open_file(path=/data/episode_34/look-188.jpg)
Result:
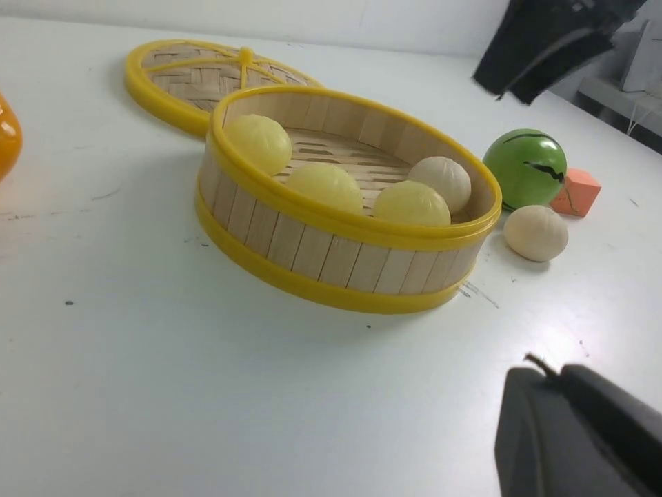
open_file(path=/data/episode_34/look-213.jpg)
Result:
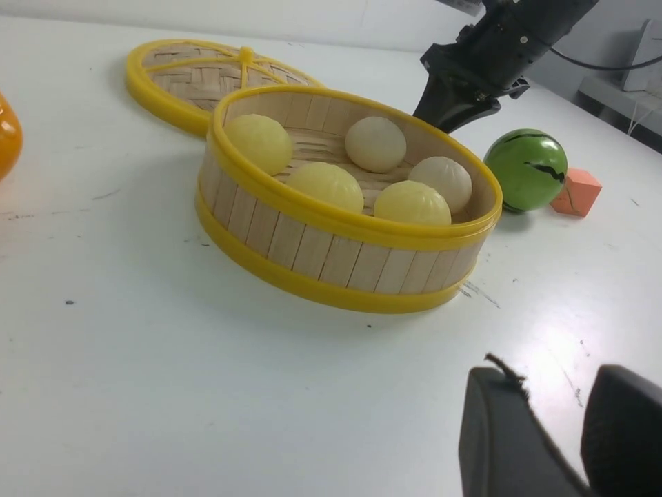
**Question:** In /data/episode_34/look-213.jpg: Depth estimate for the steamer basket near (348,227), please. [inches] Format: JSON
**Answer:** {"value_in": 14.7}

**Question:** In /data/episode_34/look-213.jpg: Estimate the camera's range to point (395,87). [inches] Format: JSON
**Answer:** {"value_in": 32.8}

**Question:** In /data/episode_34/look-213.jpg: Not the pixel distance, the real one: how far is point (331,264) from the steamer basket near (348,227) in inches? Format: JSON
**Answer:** {"value_in": 1.1}

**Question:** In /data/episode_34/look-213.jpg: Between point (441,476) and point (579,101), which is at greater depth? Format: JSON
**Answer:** {"value": "point (579,101)"}

